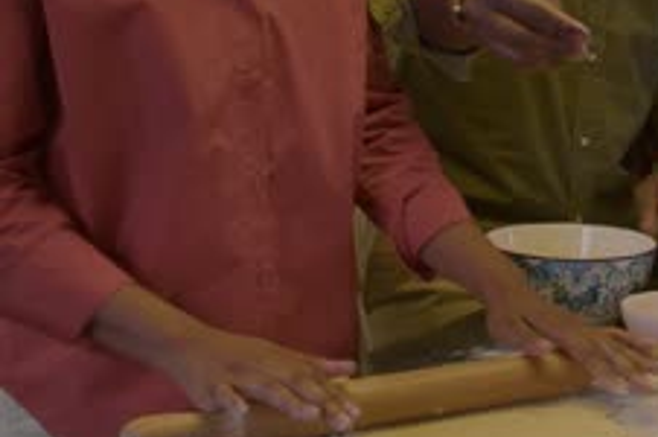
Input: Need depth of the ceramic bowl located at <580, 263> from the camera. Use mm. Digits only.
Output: 2101
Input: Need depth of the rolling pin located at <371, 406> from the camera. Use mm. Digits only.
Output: 1861
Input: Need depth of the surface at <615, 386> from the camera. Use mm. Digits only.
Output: 1953
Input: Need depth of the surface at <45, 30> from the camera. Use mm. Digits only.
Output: 1948
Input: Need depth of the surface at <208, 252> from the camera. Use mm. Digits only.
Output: 1996
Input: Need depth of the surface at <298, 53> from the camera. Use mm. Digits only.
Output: 2040
